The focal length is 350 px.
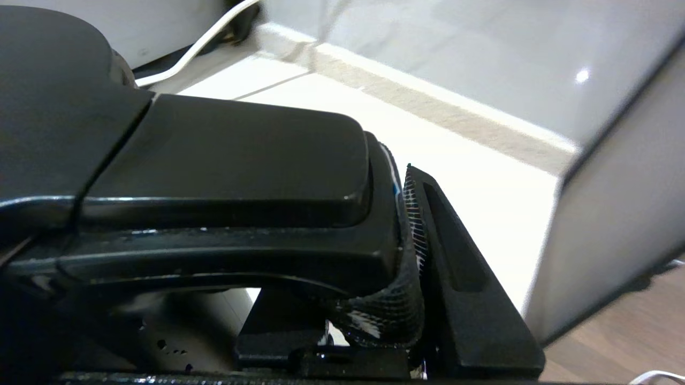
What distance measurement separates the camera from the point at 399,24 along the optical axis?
442 mm

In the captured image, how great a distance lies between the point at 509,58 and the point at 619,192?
0.21 metres

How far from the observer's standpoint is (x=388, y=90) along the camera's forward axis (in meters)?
0.49

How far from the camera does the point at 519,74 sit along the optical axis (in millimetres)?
396

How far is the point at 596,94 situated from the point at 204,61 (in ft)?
1.71

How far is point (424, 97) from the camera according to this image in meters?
0.47

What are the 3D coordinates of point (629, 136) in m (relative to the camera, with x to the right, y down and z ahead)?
(0.303, -0.062, 0.367)

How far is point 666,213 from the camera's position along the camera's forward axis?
15.33 inches

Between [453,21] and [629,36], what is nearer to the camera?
[629,36]

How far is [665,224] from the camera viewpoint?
397 millimetres

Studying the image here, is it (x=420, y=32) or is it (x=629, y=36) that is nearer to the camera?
(x=629, y=36)

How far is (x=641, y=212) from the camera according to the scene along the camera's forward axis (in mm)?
404

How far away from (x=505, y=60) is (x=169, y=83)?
1.437 feet

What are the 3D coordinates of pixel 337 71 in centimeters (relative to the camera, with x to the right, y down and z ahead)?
(-1.2, -18.4, 52.3)

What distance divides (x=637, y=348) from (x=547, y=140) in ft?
3.46

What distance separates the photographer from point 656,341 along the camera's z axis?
106.6 centimetres

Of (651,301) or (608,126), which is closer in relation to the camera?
(608,126)
